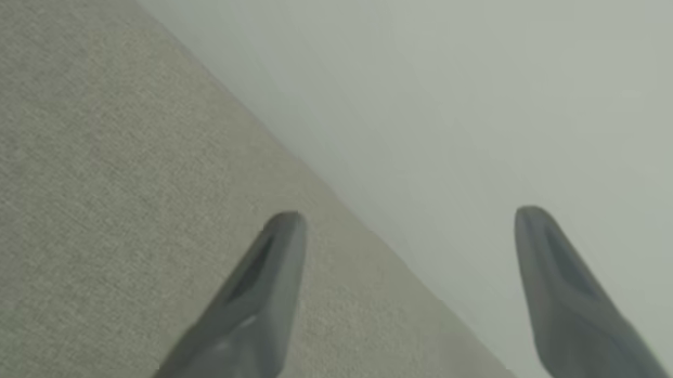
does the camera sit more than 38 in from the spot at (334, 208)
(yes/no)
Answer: No.
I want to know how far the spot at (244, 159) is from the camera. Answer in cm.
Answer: Approx. 38.9 cm.
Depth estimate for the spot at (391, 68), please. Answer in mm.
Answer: Approx. 590 mm.
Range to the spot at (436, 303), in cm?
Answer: Approx. 53.1 cm.
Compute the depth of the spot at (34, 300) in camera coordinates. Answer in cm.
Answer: Approx. 21.7 cm.
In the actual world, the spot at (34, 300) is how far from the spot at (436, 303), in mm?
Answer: Approx. 386 mm.
